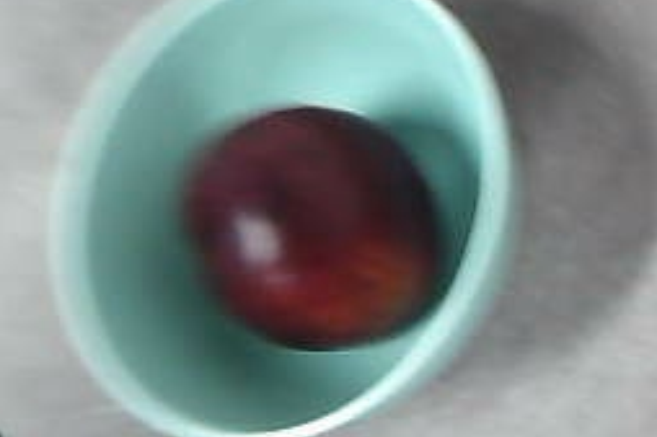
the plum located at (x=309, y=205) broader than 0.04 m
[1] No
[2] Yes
2
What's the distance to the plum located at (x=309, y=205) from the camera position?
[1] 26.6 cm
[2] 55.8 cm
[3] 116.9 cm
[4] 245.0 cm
1
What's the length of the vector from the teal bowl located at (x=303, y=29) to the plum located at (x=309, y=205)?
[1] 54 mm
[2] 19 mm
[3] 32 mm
1
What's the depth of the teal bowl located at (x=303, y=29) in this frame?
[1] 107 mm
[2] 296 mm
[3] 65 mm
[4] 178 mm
2
